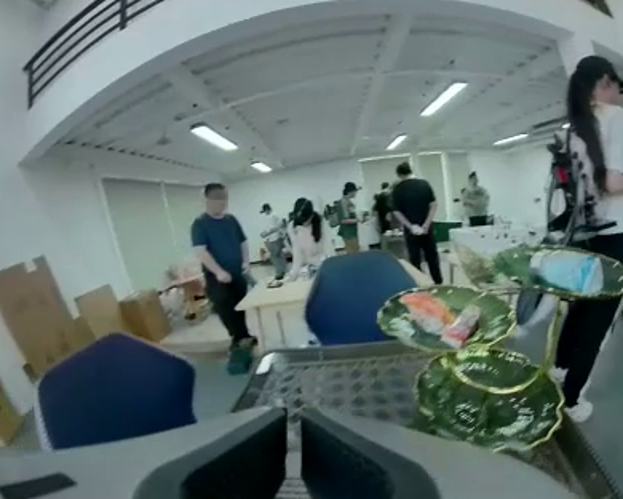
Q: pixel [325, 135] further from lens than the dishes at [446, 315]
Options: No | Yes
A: Yes
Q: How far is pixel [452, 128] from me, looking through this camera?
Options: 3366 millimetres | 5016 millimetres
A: 5016 millimetres
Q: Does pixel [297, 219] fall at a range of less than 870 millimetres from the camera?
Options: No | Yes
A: No
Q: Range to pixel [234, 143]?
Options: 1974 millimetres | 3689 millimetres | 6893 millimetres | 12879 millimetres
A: 3689 millimetres
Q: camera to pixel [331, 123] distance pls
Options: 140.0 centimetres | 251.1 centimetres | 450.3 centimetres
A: 450.3 centimetres
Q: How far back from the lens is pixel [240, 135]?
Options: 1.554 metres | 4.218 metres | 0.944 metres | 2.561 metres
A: 4.218 metres
